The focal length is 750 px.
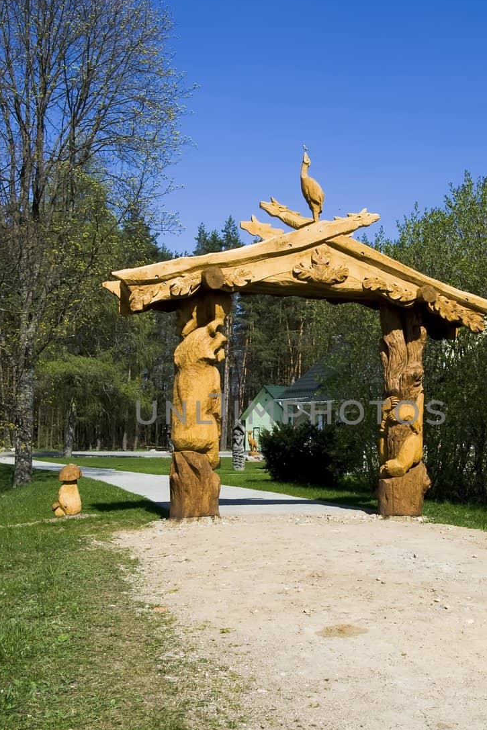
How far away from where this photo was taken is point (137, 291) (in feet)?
32.7

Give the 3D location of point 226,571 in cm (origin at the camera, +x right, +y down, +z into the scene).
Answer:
(-17, 205, 734)

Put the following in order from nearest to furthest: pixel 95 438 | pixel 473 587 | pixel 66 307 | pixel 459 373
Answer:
pixel 473 587, pixel 459 373, pixel 66 307, pixel 95 438

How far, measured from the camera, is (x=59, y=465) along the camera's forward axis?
25855 millimetres

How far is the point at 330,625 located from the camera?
5.39m

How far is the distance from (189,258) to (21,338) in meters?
9.73

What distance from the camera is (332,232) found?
10785mm

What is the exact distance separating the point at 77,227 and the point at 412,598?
52.0ft

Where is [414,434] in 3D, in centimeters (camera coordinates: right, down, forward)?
(260, 105, 1114)

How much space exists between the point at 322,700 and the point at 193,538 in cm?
526

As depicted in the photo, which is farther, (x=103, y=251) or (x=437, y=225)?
(x=103, y=251)

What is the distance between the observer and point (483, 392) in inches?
520

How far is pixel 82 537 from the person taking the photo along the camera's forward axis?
957cm

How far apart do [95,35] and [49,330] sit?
25.2ft

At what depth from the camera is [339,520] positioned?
1081cm

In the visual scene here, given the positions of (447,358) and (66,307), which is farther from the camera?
(66,307)

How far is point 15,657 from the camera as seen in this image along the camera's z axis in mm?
4805

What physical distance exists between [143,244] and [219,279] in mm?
12011

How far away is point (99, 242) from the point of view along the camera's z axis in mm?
20207

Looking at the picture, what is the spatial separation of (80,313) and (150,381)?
70.4ft

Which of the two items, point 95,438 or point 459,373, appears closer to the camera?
point 459,373

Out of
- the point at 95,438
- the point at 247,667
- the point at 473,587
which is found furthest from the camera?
the point at 95,438

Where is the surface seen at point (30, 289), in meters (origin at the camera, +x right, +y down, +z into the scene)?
(-5.25, -1.84, 18.94)
